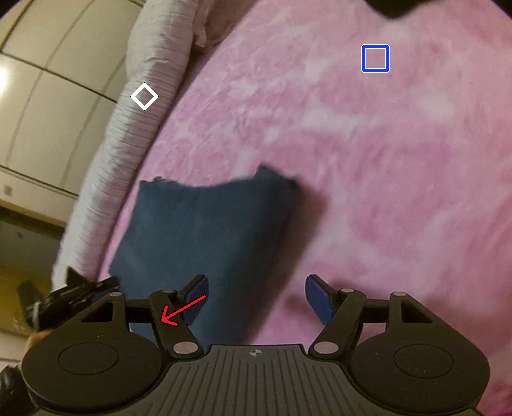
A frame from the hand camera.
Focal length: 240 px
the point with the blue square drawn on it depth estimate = 7.4 inches
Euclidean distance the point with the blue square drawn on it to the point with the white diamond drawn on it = 20.1 inches
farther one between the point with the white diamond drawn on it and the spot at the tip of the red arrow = the point with the white diamond drawn on it
